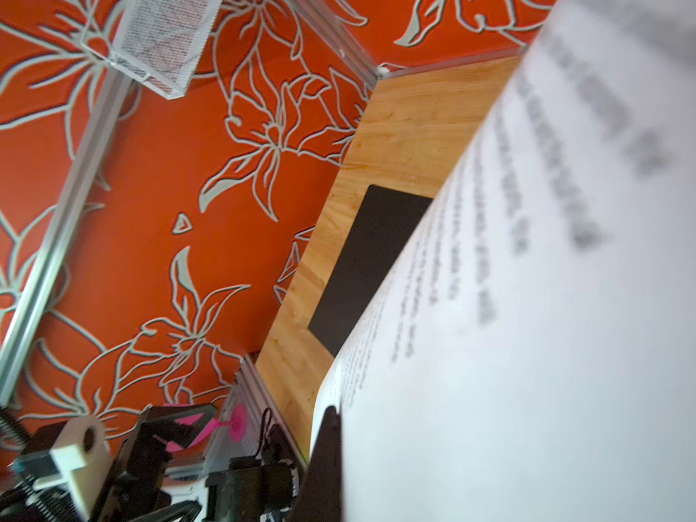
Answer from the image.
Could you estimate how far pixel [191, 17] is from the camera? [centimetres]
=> Looks like 39.9 centimetres.
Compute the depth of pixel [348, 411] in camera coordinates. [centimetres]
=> About 6.6 centimetres from the camera.
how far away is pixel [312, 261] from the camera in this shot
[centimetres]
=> 66.3 centimetres or so.
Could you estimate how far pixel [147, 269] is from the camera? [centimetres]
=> 57.0 centimetres.
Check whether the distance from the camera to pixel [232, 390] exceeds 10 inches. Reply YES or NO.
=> YES.
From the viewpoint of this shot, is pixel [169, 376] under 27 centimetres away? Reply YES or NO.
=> NO.
